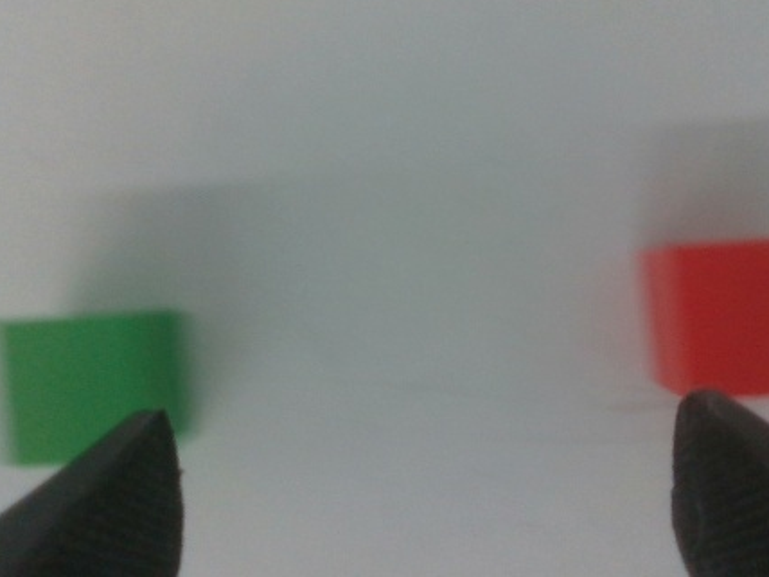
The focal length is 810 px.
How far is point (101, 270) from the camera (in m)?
0.326
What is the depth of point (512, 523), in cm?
30.6
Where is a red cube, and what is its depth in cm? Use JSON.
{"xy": [737, 292], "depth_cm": 24.1}
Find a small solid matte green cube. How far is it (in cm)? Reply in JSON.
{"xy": [94, 367], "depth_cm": 27.2}
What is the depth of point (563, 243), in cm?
30.9
